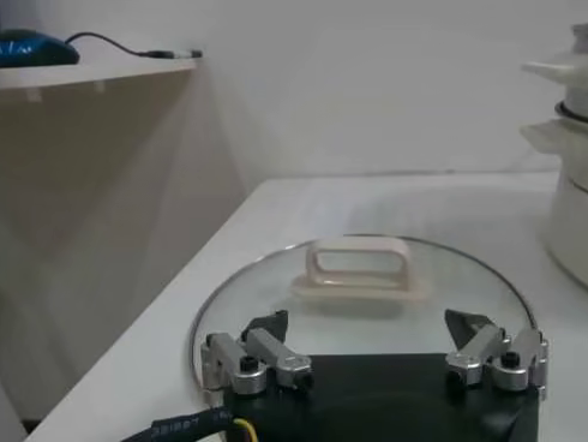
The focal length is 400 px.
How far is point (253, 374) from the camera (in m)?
0.154
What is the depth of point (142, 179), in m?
0.735
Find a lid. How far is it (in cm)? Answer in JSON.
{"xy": [365, 288], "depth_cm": 32.0}
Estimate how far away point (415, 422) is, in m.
0.134
